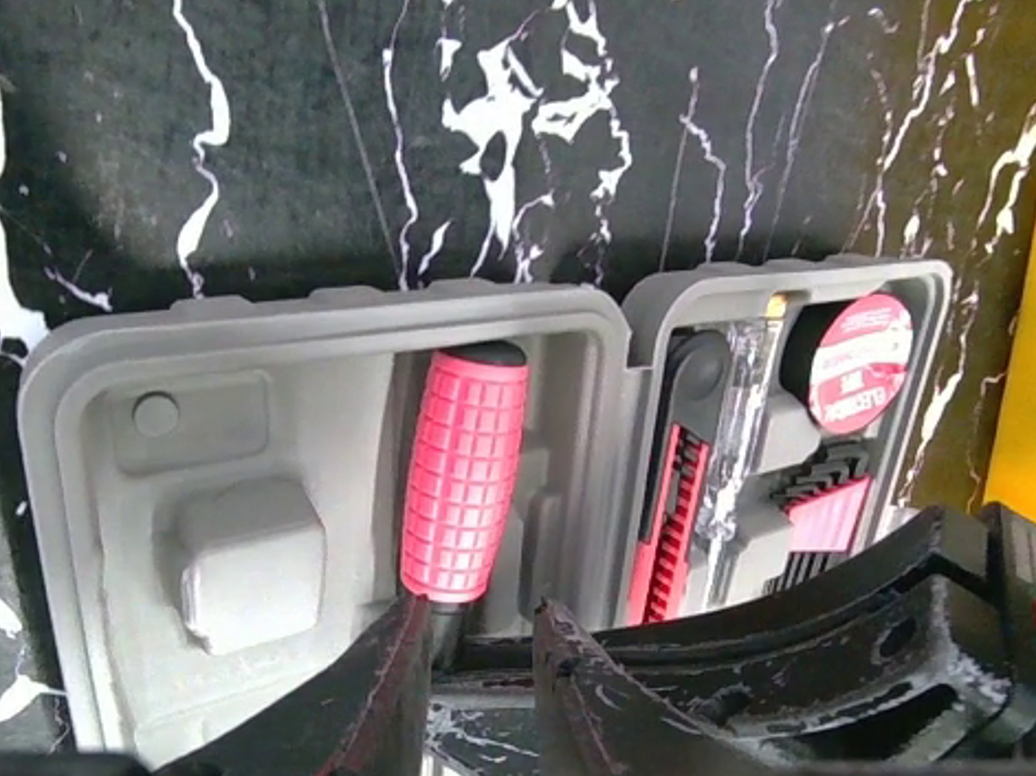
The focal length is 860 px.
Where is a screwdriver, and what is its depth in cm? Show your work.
Pixel: (465, 464)
Edge pixels: (407, 494), (509, 510)
Size in the image = sqrt((509 - 407)^2 + (510 - 494)^2) = 103 px
Physical size ≈ 2.2 cm
Distance from the camera = focal length * physical size / size in the image = 860 * 2.2 / 103 = 18.4 cm
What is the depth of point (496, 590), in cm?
21.0
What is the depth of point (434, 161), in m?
0.174
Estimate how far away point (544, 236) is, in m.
0.196
